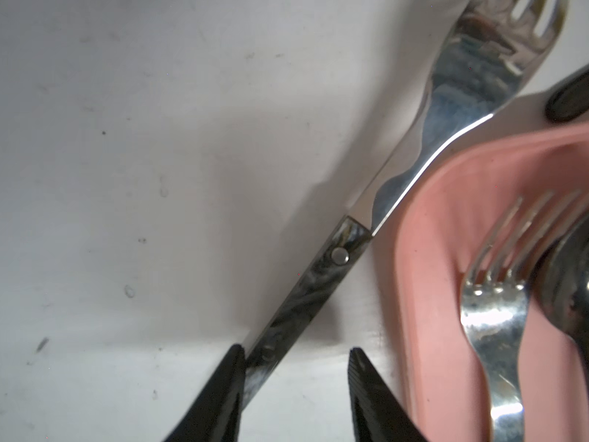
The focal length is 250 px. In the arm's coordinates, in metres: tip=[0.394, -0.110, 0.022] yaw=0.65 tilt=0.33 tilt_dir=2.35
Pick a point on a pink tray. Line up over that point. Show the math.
Pink tray: at (564, 158)
Spot straight below the gripper: (299, 339)
Error right in the picture ≈ 0.088 m
Error up in the picture ≈ 0.068 m
Picture right, in the arm's axes = (cos(yaw), sin(yaw)) = (cos(0.65), sin(0.65)) = (0.796, 0.605)
Picture up, in the arm's axes = (-sin(yaw), cos(yaw)) = (-0.605, 0.796)
Move = error right * picture right + error up * picture up = 0.088 * (0.796, 0.605) + 0.068 * (-0.605, 0.796) = (0.029, 0.107) m
New position = tip + move = (0.394, -0.110) + (0.029, 0.107) = (0.423, -0.003) m
Distance to move = sqrt(0.029^2 + 0.107^2) = 0.111 m
Lined up before moving (within 0.02 m)? 0.111 >= 0.02, so no
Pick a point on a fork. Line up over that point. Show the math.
Fork: at (495, 293)
Spot straight below the gripper: (299, 339)
Error right in the picture ≈ 0.075 m
Error up in the picture ≈ 0.022 m
Picture right, in the arm's axes = (cos(yaw), sin(yaw)) = (cos(0.65), sin(0.65)) = (0.796, 0.605)
Picture up, in the arm's axes = (-sin(yaw), cos(yaw)) = (-0.605, 0.796)
Move = error right * picture right + error up * picture up = 0.075 * (0.796, 0.605) + 0.022 * (-0.605, 0.796) = (0.046, 0.063) m
New position = tip + move = (0.394, -0.110) + (0.046, 0.063) = (0.440, -0.047) m
Distance to move = sqrt(0.046^2 + 0.063^2) = 0.078 m
Lined up before moving (within 0.02 m)? 0.078 >= 0.02, so no
